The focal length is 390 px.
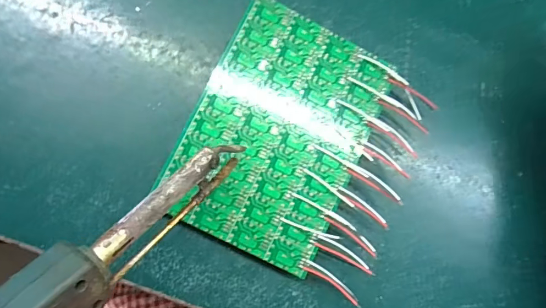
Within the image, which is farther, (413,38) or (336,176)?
(413,38)

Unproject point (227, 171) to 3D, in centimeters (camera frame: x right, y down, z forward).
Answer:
(-2.8, 1.1, 23.4)

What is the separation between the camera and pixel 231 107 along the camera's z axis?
0.27 metres

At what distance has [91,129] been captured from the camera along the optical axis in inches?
10.63

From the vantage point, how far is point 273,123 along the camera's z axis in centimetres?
27.4

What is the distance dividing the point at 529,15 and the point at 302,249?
27.1 centimetres

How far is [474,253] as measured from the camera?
0.30m

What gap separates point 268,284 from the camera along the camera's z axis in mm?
272

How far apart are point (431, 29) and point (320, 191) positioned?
0.16 metres

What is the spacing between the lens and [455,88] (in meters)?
0.31

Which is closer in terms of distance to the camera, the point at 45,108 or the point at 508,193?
the point at 45,108

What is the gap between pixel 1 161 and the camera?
0.844 ft

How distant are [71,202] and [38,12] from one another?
0.443 ft

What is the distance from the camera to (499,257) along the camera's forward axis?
11.79 inches

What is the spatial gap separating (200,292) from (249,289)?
0.111 ft

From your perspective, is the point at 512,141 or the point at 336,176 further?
the point at 512,141

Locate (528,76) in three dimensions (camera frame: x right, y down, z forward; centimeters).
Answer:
(20.6, -6.2, 32.3)

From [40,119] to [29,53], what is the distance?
0.05 m

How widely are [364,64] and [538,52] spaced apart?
0.15 m

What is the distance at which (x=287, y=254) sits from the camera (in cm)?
26.3

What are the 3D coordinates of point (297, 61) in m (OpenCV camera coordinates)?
(0.017, -0.066, 0.283)
